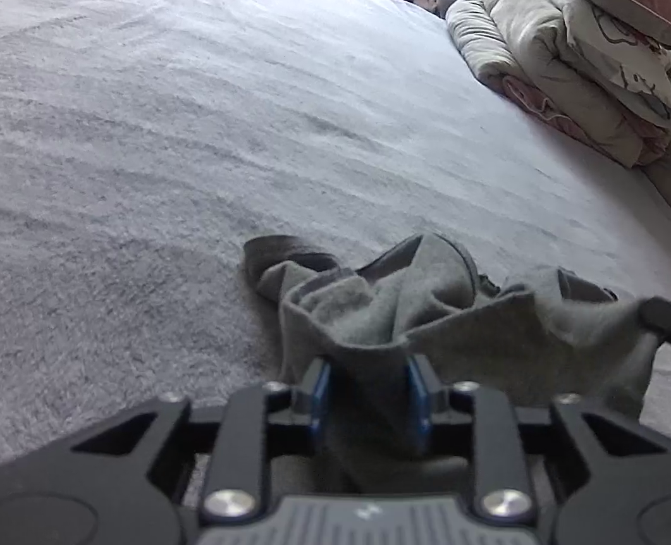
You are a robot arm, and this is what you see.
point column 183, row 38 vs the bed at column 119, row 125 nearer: the bed at column 119, row 125
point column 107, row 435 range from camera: 8.2 cm
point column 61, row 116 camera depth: 29.7 cm
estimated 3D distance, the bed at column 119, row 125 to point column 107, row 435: 29.8 cm
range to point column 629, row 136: 95.9 cm
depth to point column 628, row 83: 80.5 cm
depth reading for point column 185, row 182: 30.6 cm
